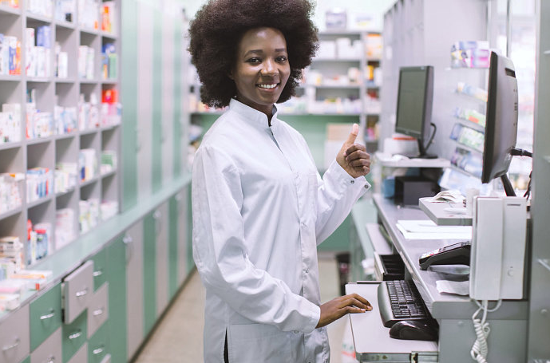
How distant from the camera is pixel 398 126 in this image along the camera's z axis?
3.95 meters

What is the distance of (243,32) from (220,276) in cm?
72

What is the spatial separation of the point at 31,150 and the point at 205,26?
1605 mm

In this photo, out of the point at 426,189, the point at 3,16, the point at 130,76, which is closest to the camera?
the point at 3,16

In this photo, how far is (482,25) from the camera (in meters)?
3.68

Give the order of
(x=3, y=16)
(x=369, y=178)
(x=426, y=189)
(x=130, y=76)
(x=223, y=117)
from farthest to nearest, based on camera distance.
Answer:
(x=369, y=178) > (x=130, y=76) > (x=426, y=189) > (x=3, y=16) > (x=223, y=117)

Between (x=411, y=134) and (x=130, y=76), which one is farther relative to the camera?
(x=130, y=76)

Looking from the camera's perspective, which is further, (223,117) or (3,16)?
(3,16)

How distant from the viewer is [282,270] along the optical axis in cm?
179

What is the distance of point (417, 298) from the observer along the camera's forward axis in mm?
2115

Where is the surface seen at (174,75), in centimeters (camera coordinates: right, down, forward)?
(-89, -94, 568)

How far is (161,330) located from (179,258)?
83 centimetres

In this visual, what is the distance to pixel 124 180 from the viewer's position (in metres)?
4.23

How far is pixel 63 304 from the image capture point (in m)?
2.77

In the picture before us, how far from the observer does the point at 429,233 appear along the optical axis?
103 inches

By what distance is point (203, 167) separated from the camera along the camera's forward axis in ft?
5.61

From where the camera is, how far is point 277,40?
1.87 meters

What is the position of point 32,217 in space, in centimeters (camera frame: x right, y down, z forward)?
(-119, 18, 318)

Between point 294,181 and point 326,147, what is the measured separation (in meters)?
4.99

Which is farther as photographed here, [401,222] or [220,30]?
[401,222]

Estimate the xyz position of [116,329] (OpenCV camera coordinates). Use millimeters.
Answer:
(-878, 821, 3585)

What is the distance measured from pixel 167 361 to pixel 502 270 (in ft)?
9.16

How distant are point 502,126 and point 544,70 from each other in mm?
189
